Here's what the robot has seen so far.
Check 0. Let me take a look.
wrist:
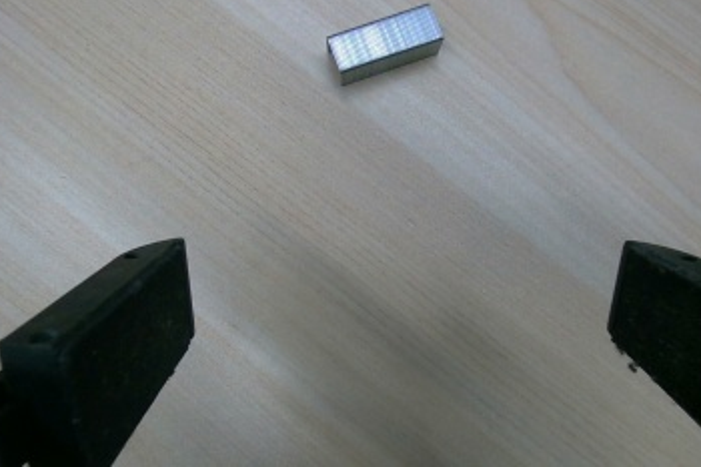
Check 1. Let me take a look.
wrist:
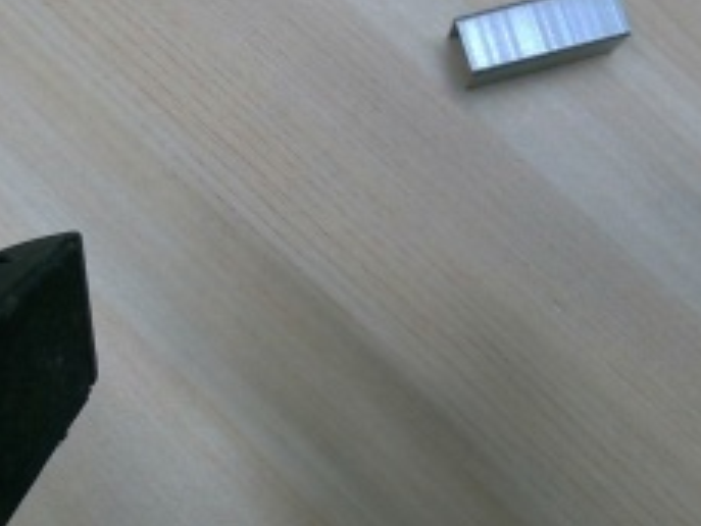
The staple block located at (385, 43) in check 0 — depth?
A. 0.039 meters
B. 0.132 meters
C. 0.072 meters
B
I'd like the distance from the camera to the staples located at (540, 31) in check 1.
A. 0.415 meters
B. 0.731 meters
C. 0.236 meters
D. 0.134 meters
D
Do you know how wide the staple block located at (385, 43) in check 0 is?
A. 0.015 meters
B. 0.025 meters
A
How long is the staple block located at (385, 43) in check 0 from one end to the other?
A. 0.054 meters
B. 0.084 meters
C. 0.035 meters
C
